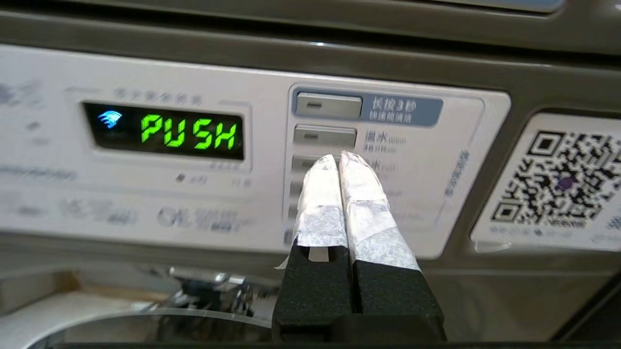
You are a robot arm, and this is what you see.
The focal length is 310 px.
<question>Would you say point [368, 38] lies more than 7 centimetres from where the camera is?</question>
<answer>Yes.</answer>
